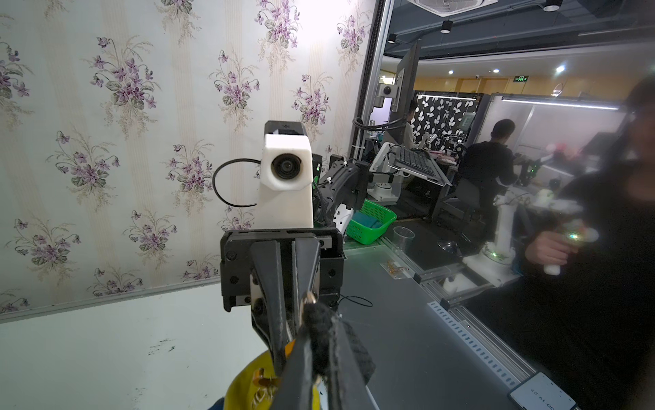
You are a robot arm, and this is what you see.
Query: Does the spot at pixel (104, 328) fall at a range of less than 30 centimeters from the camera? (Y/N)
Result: N
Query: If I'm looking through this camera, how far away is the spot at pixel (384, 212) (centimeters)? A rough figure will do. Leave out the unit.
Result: 111
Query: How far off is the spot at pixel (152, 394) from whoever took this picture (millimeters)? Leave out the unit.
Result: 429
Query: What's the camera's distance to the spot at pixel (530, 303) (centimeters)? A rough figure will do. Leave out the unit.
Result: 83
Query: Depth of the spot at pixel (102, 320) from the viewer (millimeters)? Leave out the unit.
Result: 534
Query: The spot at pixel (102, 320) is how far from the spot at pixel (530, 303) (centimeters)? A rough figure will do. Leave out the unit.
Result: 131
